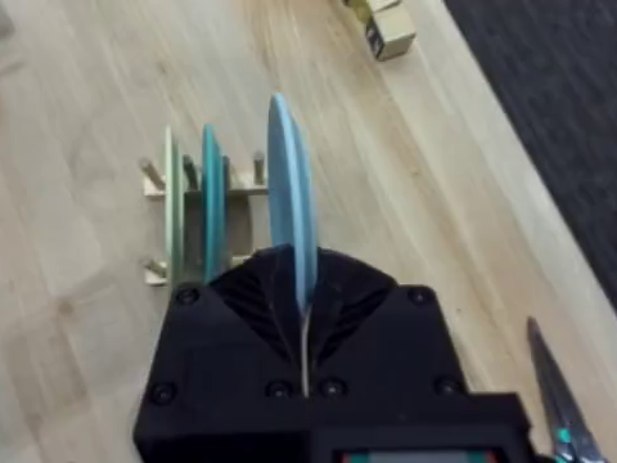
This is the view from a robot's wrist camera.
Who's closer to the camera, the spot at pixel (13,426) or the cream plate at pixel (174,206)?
the cream plate at pixel (174,206)

